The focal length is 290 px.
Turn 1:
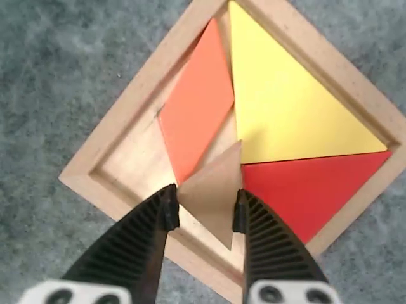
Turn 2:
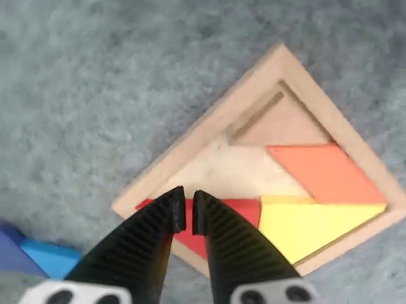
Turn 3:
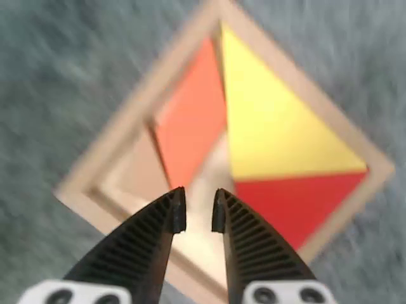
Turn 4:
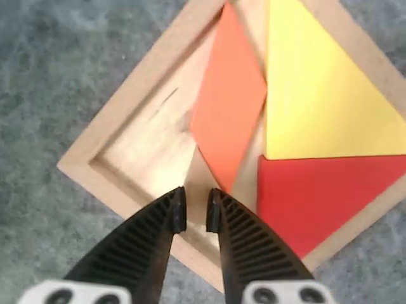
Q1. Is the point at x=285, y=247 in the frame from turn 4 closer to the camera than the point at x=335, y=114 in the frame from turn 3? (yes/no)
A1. Yes

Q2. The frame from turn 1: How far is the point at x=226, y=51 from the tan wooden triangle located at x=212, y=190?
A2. 0.060m

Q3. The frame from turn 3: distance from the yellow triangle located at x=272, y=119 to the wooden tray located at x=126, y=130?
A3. 0.070m

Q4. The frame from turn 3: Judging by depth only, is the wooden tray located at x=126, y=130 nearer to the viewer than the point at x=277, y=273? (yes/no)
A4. No

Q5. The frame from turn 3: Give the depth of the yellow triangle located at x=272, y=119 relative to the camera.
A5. 0.138m

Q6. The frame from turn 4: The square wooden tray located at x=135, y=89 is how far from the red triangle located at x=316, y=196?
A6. 0.088m

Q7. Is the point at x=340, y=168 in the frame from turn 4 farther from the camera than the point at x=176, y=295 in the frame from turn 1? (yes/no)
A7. No

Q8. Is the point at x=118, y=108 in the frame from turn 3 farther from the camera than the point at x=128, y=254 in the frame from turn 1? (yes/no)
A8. Yes

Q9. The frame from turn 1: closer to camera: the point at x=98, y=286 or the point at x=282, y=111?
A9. The point at x=98, y=286

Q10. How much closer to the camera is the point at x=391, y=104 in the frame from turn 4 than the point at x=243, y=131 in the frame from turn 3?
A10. 0.023m

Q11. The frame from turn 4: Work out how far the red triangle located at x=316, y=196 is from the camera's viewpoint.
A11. 0.125m

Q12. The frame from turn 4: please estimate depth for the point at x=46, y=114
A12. 0.114m

